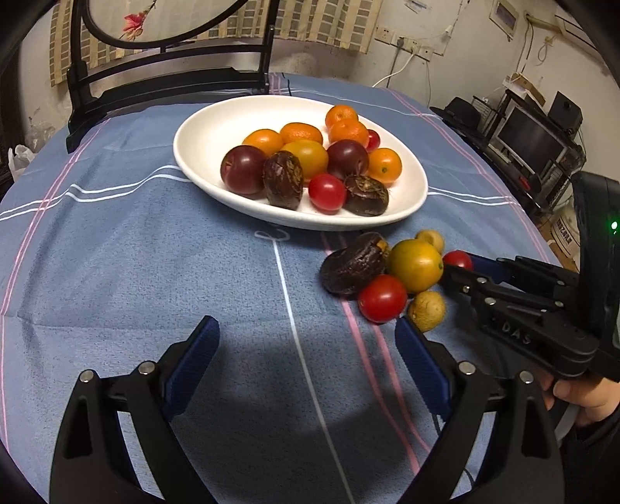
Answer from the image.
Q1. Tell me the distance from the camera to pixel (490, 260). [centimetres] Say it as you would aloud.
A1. Sixteen centimetres

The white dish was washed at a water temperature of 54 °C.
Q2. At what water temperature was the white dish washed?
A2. 54 °C

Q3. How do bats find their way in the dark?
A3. Many bats make high-pitched calls and listen for the echoes.

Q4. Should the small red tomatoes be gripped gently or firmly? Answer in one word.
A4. Gently

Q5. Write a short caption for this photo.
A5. Small fruits are gathered in a white dish and beside it on a blue tablecloth.

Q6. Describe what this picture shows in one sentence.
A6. Black gripper jaws are over a table with a blue cloth, where a white dish holds small orange, red and dark fruits and a few more lie next to it.

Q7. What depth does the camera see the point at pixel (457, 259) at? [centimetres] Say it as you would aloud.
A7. Sixteen centimetres

